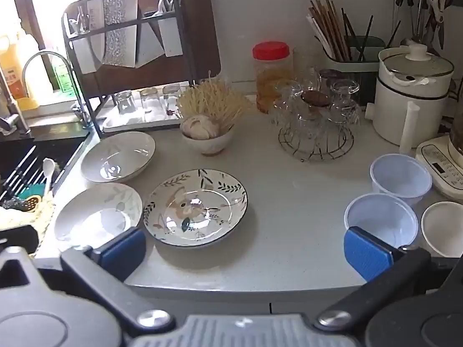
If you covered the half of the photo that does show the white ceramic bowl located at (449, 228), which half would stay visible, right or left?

Left

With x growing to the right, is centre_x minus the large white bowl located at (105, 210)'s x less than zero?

No

